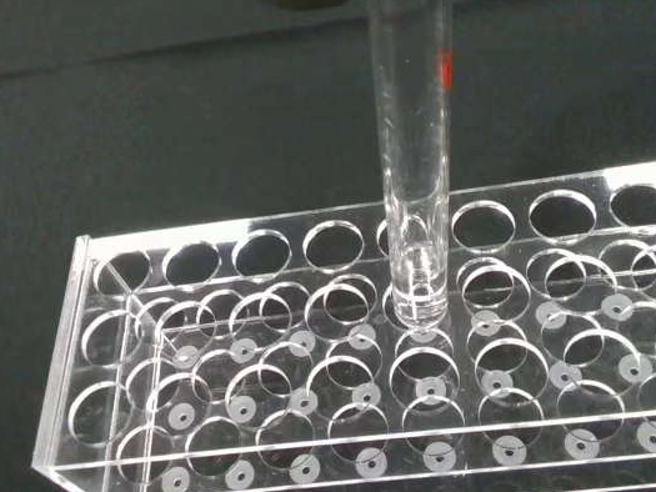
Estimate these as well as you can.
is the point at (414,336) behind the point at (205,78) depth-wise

No

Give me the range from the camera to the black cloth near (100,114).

I'd say 40.6 centimetres.

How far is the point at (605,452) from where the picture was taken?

That's 26.2 centimetres.

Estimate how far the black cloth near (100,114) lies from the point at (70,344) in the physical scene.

About 19.9 centimetres.

